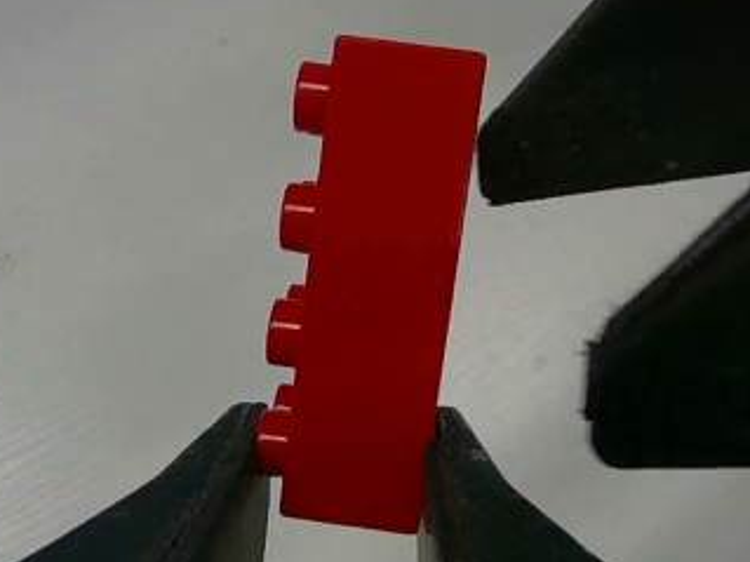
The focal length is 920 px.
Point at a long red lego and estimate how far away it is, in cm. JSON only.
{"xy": [391, 109], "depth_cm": 11.3}
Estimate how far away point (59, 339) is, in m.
0.345
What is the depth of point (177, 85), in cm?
38.9
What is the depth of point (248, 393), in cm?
35.5
